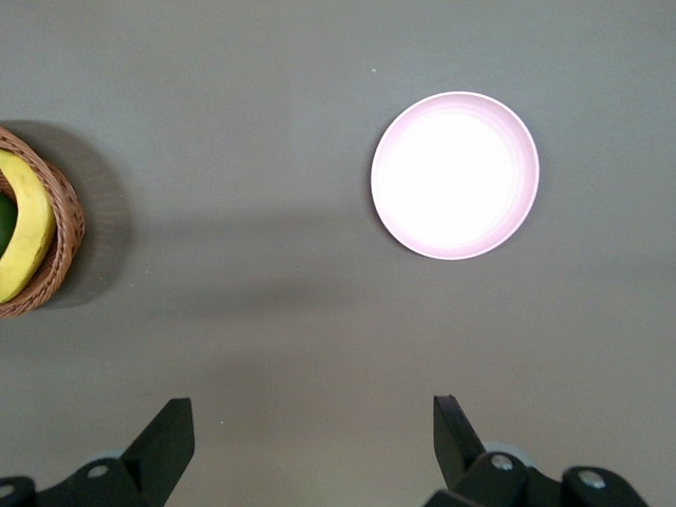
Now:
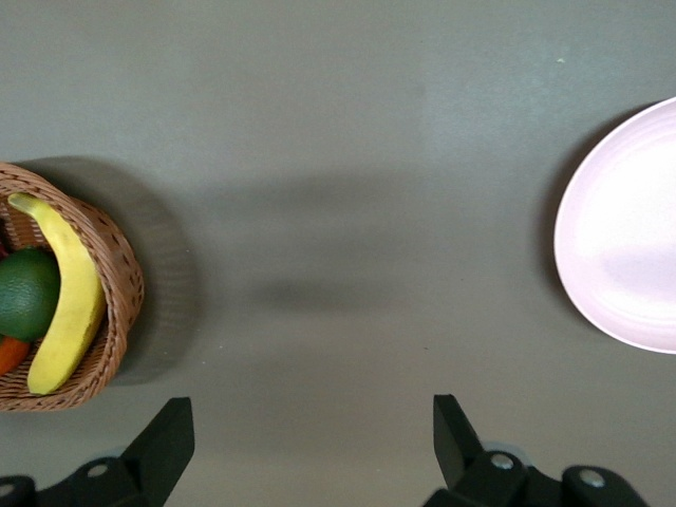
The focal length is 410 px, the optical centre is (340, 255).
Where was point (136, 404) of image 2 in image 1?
[75, 323]
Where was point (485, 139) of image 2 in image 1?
[331, 119]
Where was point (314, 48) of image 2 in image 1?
[216, 51]
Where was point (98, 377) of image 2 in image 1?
[46, 287]
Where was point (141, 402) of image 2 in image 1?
[78, 321]
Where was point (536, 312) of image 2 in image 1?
[369, 238]
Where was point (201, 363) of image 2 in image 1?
[130, 286]
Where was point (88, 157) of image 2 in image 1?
[41, 121]
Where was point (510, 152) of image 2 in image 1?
[347, 128]
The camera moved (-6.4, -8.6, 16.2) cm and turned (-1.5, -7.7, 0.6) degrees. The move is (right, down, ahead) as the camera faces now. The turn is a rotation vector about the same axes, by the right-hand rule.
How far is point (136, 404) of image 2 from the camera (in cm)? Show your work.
In image 1: (75, 323)
Lens distortion: small
With the camera's turn undone = (75, 323) rotated by (1.5, 7.7, -0.6) degrees = (149, 310)
Disparity in y = 310 − 404 = -94 px
Pixels from centre = 310 − 255 = 55 px
Depth = (focal length × move down − pixels from centre × move ahead) / disparity = (410 × (-8.6) − 55 × 16.2) / (-94) = (-3526 − 891) / (-94) = -4417 / (-94) = 47.0 cm
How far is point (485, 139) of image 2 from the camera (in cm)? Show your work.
In image 1: (331, 119)
Lens distortion: small
With the camera's turn undone = (331, 119) rotated by (1.5, 7.7, -0.6) degrees = (385, 106)
Disparity in x = 385 − 485 = -100 px
Pixels from centre = 385 − 340 = 45 px
Depth = (focal length × move right − pixels from centre × move ahead) / disparity = (410 × (-6.4) − 45 × 16.2) / (-100) = (-2624 − 729) / (-100) = -3353 / (-100) = 33.5 cm
